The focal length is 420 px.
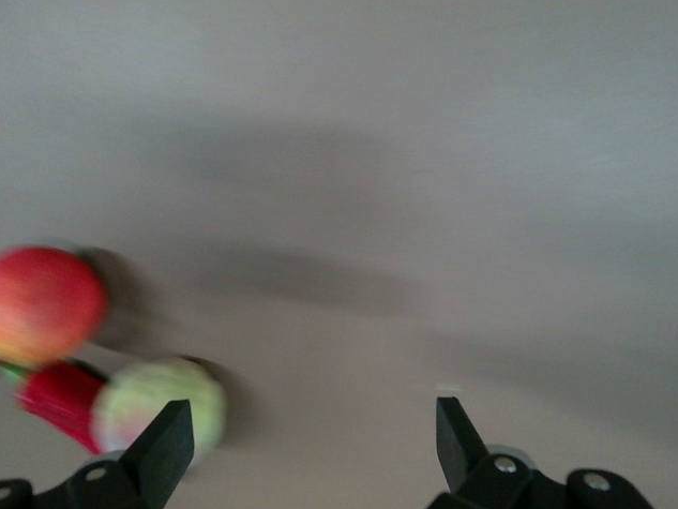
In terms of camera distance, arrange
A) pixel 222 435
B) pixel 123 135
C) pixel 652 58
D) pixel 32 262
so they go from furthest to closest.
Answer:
1. pixel 222 435
2. pixel 123 135
3. pixel 32 262
4. pixel 652 58

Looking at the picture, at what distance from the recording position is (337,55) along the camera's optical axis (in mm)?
249

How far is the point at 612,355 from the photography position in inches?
10.40

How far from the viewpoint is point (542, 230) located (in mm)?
253

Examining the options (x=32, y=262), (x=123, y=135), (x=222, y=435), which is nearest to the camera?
(x=32, y=262)

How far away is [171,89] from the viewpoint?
26.9 cm

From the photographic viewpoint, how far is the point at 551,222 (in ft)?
0.82

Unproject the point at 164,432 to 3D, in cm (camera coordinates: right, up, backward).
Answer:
(-5.3, -5.4, -12.6)

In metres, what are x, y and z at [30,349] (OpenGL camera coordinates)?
(-0.189, -0.059, -0.253)

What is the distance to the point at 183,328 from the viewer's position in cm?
31.3

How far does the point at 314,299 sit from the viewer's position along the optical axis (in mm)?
290

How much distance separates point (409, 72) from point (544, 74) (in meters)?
0.08

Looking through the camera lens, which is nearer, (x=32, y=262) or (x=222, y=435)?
(x=32, y=262)

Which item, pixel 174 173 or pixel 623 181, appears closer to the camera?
pixel 623 181

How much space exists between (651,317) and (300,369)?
0.23 meters

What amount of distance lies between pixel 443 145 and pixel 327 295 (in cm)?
12.4

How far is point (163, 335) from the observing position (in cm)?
31.7

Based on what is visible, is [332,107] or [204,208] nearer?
[332,107]

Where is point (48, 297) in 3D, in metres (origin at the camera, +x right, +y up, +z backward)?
(-0.182, -0.027, -0.258)

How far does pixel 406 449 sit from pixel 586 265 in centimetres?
18.1

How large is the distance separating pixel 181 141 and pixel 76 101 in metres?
0.08

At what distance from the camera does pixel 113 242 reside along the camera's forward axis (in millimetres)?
302

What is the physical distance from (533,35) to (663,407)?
0.814 ft
